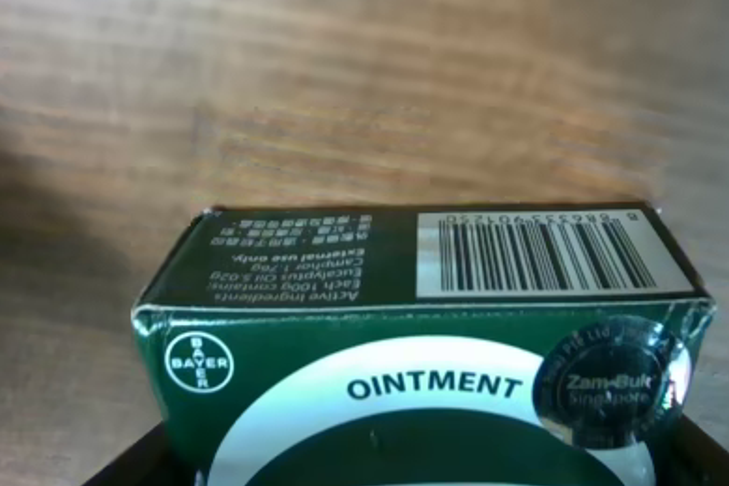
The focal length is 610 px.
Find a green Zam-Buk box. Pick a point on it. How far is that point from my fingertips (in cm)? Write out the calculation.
Where the fingertips would meet: at (425, 420), depth ≈ 9.5 cm
Green Zam-Buk box: at (419, 361), depth ≈ 6.8 cm
Forward = object depth − fingertip depth = 6.8 − 9.5 = -2.7 cm
Right of the fingertips ≈ 0.0 cm
Down from the fingertips ≈ -1.6 cm
Distance = √(forward² + right² + down²) = √((-2.7)² + 0.0² + (-1.6)²) = 3.1 cm
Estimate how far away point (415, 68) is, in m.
0.081
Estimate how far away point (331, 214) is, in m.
0.088
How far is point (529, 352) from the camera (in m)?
0.067
